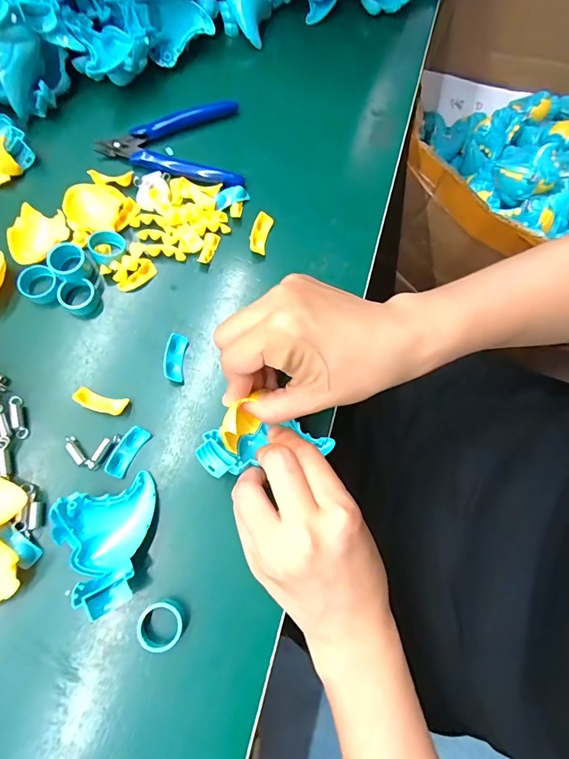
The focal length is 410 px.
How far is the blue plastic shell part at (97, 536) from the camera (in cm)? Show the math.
Edges: (146, 471), (91, 620)
Real size ~ 9.4 cm
Size in pixels = sqrt((146 - 91)**2 + (620 - 471)**2) = 159 px
Distance from the camera = focal length * real size / size in pixels = 410 * 9.4 / 159 = 24.2 cm
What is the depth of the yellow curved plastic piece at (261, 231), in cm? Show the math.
Edges: (265, 212), (254, 253)
Real size ~ 3.3 cm
Size in pixels = sqrt((265 - 254)**2 + (253 - 212)**2) = 42 px
Distance from the camera = focal length * real size / size in pixels = 410 * 3.3 / 42 = 32.2 cm
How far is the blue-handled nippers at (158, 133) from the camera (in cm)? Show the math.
Edges: (96, 143), (244, 184)
Real size ~ 12.5 cm
Size in pixels = sqrt((244 - 96)**2 + (184 - 143)**2) = 154 px
Distance from the camera = focal length * real size / size in pixels = 410 * 12.5 / 154 = 33.3 cm
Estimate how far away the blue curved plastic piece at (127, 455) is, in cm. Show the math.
Edges: (142, 428), (110, 475)
Real size ~ 3.8 cm
Size in pixels = sqrt((142 - 110)**2 + (475 - 428)**2) = 57 px
Distance from the camera = focal length * real size / size in pixels = 410 * 3.8 / 57 = 27.3 cm
